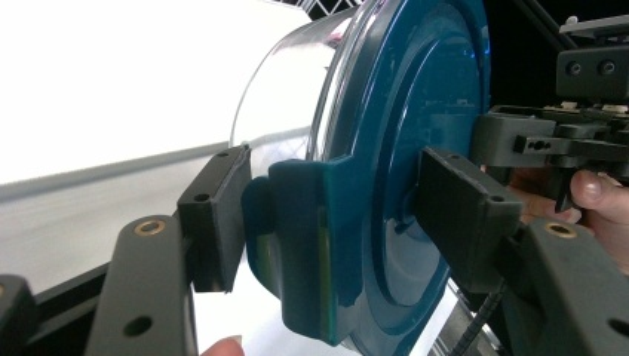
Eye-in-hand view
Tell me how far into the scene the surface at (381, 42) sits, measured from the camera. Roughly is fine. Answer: 86 mm.
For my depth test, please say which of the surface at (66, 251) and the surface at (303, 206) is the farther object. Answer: The surface at (66, 251).
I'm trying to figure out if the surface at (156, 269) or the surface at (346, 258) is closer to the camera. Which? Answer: The surface at (156, 269).
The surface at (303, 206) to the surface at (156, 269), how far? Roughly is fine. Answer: 37 mm.
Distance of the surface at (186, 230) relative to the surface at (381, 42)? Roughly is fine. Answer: 70 mm.
